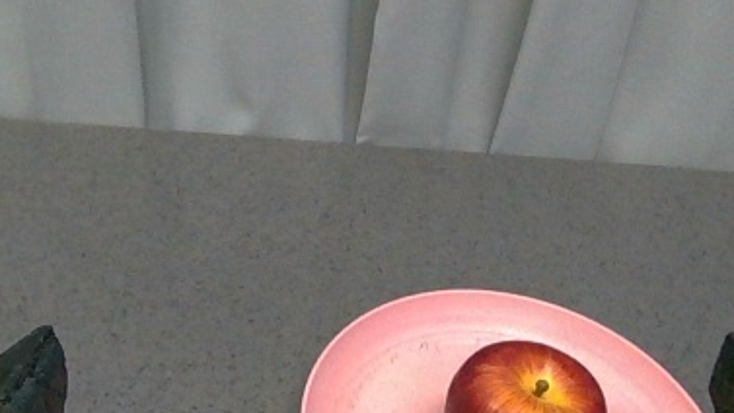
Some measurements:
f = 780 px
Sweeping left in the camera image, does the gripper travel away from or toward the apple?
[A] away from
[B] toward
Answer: A
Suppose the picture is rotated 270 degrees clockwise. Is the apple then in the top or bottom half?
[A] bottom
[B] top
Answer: B
